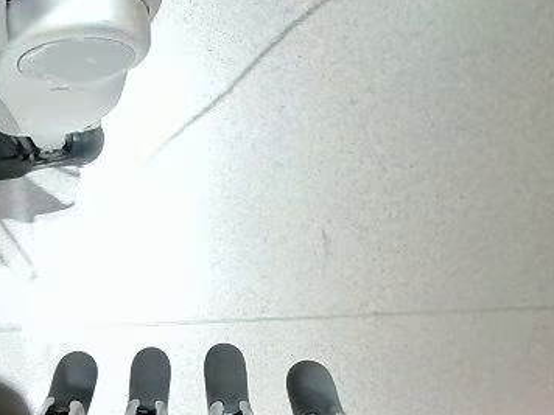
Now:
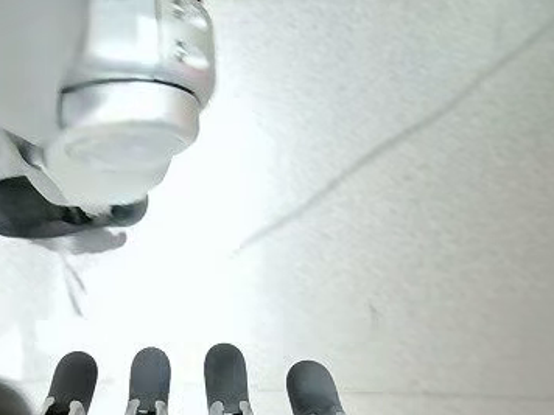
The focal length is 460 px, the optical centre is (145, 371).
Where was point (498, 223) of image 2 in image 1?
[438, 144]
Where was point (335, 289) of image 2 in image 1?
[289, 218]
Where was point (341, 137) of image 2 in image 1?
[289, 61]
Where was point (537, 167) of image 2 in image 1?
[473, 86]
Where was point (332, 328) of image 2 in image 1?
[288, 257]
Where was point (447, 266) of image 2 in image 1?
[392, 189]
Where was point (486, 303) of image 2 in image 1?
[428, 224]
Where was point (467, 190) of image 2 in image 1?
[409, 112]
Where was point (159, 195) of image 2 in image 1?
[112, 129]
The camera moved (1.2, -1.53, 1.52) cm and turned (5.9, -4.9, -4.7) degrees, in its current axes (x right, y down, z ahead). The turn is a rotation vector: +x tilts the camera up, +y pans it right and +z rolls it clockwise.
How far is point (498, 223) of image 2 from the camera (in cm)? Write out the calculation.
Match in image 1: (438, 144)
Lens distortion: small
Without the rotation = (438, 144) rotated by (-5.9, 4.9, 4.7) degrees = (499, 215)
Shift in y = 215 - 223 = -8 px, too small to triangulate
Estimated depth ≈ 54.7 cm
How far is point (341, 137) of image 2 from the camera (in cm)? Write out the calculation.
Match in image 1: (289, 61)
Lens distortion: small
Without the rotation = (289, 61) rotated by (-5.9, 4.9, 4.7) degrees = (346, 131)
Shift in y = 131 - 137 = -6 px, too small to triangulate
Estimated depth ≈ 51.2 cm
